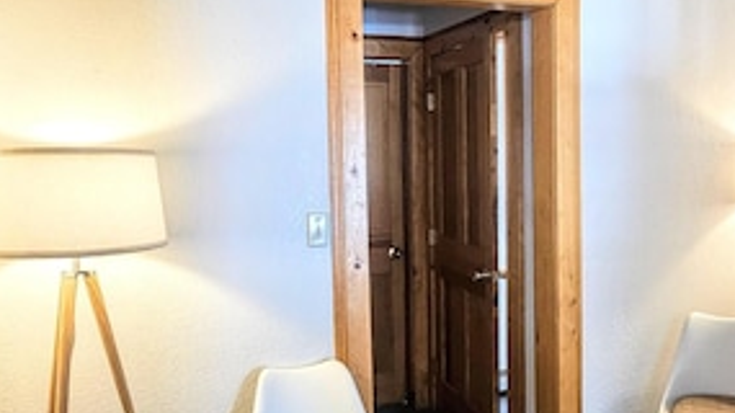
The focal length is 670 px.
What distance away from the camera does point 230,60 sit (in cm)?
205

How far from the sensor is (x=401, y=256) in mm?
3763

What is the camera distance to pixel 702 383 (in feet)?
8.34

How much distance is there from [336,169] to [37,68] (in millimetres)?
894

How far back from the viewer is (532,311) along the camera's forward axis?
8.92 feet

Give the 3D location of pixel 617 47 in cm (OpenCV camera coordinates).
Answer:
(97, -61, 252)

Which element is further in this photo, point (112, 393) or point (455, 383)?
point (455, 383)

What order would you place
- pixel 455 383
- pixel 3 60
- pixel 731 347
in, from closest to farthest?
pixel 3 60 → pixel 731 347 → pixel 455 383

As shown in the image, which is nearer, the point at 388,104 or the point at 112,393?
the point at 112,393

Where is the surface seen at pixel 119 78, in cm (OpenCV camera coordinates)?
(-70, -37, 196)

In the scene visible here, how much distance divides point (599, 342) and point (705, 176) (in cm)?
82

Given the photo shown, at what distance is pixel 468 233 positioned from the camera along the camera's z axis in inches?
124

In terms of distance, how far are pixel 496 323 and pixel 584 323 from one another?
1.56ft

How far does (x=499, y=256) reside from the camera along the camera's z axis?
2.91m

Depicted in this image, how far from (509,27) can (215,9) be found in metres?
1.24

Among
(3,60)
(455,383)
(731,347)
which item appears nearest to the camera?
(3,60)

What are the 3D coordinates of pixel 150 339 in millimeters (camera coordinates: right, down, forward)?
(-631, 391, 2029)

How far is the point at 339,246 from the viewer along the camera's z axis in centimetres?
220

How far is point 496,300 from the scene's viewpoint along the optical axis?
2.94m

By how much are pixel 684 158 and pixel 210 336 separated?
1951mm

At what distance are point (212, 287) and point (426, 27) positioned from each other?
6.68 feet

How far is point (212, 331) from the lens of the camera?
82.3 inches
